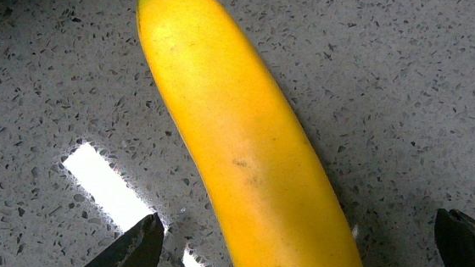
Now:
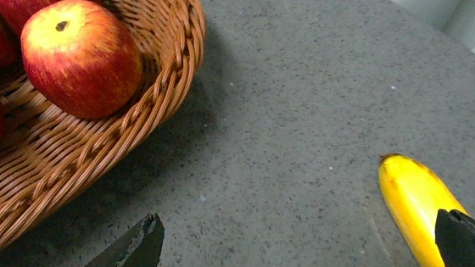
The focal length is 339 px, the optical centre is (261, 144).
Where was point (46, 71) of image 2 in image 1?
out of view
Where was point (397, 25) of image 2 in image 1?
out of view
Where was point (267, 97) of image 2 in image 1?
out of view
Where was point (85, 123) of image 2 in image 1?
out of view
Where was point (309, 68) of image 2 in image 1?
out of view
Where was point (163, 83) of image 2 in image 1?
out of view
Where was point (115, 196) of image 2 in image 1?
out of view
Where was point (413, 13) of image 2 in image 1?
out of view
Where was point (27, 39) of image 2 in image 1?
out of view
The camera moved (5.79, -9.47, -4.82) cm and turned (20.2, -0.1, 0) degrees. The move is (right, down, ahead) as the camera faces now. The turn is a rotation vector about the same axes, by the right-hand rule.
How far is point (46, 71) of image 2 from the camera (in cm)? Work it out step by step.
In image 1: out of view, so can't triangulate
Estimated depth ~ 19.8 cm
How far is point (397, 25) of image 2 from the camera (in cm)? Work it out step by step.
In image 1: out of view, so can't triangulate
Estimated depth ~ 35.8 cm
